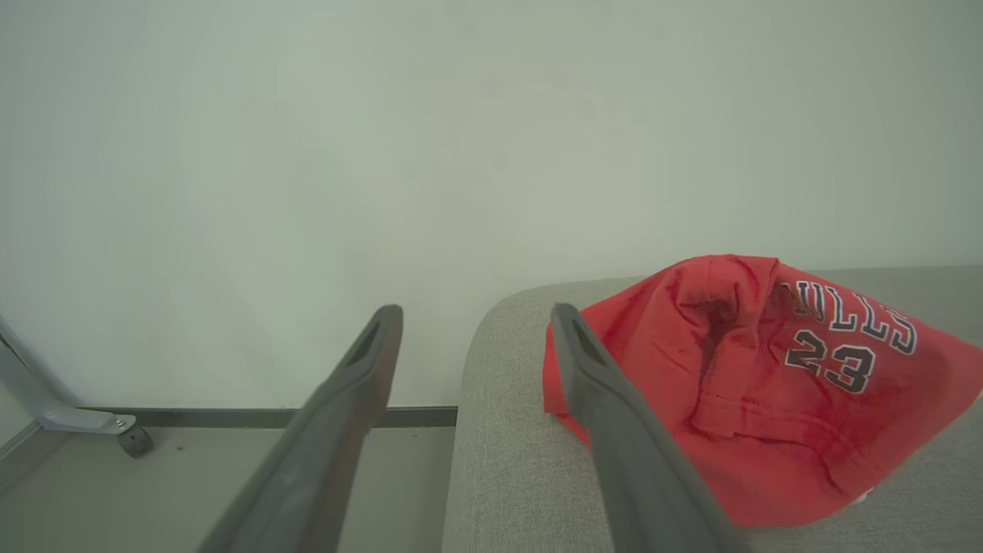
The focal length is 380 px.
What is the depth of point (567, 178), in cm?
45.6
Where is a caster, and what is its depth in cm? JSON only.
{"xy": [134, 440], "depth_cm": 66.4}
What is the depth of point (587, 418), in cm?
8.4
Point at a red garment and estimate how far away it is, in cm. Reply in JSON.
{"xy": [800, 385], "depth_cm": 19.9}
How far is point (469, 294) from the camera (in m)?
0.55
